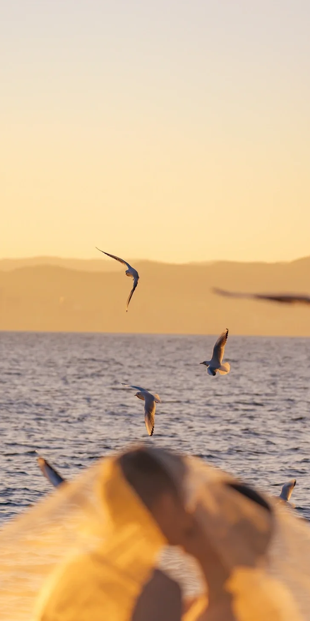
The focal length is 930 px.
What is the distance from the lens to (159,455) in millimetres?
2948

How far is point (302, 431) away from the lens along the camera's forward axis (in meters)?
46.4

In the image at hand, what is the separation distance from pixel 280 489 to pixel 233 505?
78.0ft

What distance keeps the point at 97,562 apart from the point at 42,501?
0.53 m

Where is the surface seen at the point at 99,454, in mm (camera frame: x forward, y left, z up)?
(33655, 1990, -5142)

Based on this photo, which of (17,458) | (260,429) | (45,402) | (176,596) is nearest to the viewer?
(176,596)

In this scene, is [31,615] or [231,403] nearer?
[31,615]

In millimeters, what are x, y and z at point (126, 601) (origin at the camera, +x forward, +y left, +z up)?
(2929, 87, -898)

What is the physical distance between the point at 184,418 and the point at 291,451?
16.0 meters

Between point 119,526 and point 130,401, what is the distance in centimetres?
6315

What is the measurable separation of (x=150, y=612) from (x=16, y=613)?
1.59ft

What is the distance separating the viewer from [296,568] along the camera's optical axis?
310cm

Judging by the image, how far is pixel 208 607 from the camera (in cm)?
293

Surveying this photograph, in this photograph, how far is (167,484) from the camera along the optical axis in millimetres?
2928

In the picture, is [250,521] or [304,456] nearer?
[250,521]

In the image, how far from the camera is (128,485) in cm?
294

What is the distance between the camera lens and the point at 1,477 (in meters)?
28.4

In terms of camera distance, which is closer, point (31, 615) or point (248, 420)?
point (31, 615)

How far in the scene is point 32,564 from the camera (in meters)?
3.19

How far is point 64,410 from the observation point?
56.1 m

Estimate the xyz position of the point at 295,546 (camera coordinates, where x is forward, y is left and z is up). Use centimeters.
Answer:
(317, -47, -79)

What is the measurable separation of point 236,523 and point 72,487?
63 cm

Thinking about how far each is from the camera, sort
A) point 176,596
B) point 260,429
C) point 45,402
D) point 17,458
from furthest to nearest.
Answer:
1. point 45,402
2. point 260,429
3. point 17,458
4. point 176,596
